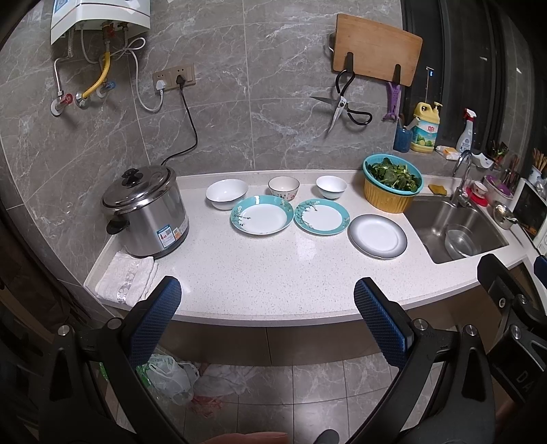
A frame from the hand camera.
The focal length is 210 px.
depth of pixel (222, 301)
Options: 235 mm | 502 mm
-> 502 mm
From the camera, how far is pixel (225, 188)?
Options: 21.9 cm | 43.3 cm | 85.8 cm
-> 85.8 cm
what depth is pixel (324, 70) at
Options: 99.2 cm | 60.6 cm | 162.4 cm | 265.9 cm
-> 60.6 cm
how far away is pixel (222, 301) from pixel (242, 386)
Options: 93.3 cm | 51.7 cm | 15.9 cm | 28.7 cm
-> 93.3 cm
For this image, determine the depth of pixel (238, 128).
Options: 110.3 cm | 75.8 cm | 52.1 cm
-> 75.8 cm
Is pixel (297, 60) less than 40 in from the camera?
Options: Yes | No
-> Yes
